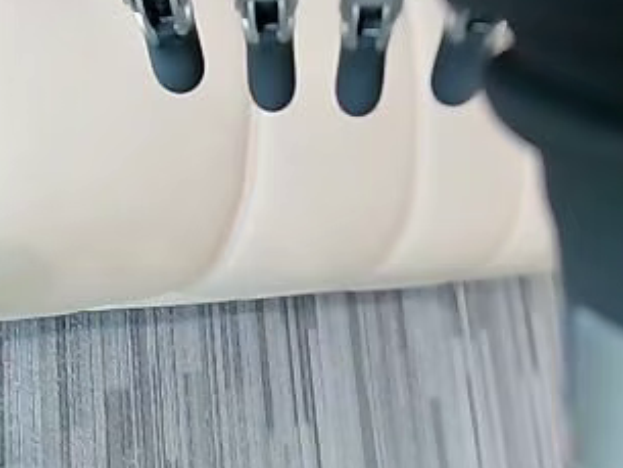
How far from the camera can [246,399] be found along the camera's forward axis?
34.05 inches

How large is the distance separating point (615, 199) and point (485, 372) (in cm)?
134.6

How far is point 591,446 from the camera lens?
7.1 cm

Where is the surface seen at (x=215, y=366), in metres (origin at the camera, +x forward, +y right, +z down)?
(0.834, -0.120, 0.167)

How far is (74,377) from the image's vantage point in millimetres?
706

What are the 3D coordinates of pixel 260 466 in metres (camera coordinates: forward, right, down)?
(0.872, -0.066, 0.306)

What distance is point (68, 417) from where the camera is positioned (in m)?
0.694

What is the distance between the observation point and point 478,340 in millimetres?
1317

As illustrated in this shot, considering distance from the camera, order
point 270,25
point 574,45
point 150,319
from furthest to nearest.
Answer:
point 150,319, point 270,25, point 574,45

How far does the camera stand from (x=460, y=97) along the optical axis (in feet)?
0.547

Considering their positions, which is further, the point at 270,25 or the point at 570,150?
the point at 270,25

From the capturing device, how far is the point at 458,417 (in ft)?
4.030

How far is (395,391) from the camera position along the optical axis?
1098 millimetres

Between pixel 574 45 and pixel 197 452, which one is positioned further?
pixel 197 452

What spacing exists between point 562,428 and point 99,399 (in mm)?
1243

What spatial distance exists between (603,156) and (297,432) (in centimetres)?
91.6

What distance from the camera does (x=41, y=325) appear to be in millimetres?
683

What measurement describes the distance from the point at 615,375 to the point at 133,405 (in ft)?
2.446

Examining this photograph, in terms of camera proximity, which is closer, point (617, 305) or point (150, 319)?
point (617, 305)

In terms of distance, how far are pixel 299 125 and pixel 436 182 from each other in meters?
0.164

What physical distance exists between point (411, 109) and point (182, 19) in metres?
0.407

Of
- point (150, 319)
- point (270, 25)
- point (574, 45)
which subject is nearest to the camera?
point (574, 45)

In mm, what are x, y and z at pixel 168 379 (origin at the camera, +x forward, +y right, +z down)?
(786, -167, 171)
